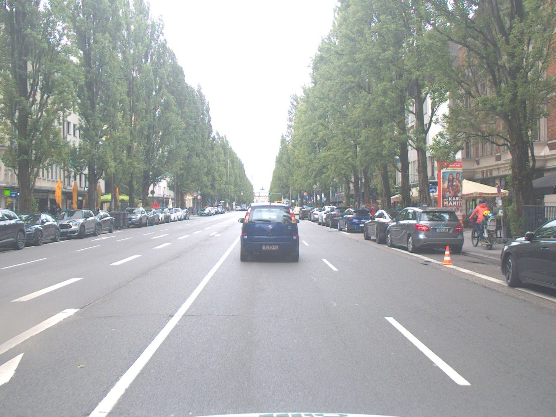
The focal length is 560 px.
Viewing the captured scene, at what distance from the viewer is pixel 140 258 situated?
1706 centimetres

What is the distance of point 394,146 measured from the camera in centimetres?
3549

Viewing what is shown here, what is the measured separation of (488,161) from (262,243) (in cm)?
3391

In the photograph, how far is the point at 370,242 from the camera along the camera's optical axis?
82.6 ft

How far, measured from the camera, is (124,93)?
6087cm

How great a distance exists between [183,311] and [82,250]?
48.1 feet

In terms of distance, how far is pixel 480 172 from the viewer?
150 feet

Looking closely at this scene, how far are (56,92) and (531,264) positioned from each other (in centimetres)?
3342

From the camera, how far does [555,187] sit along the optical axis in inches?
830

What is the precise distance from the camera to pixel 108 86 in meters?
52.9

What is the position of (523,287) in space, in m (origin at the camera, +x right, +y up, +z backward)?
(4.78, -1.47, -10.95)

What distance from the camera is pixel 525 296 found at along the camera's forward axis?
9.86 m

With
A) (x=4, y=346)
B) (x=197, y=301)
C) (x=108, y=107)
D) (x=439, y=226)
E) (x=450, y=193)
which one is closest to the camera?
(x=4, y=346)

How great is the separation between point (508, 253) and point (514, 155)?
1220 cm

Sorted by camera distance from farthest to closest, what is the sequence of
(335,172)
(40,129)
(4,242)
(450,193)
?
1. (335,172)
2. (40,129)
3. (450,193)
4. (4,242)

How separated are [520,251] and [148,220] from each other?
43.6m

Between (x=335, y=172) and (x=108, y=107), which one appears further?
(x=335, y=172)

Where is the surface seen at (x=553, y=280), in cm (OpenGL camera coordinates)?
(474, -118, -969)

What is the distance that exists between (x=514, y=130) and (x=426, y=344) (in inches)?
719

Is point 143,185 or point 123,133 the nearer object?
point 123,133

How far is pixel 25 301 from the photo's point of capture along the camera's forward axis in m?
9.23

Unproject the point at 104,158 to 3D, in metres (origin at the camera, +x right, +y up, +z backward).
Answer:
(-15.94, 4.37, -51.49)

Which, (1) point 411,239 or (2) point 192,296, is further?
(1) point 411,239
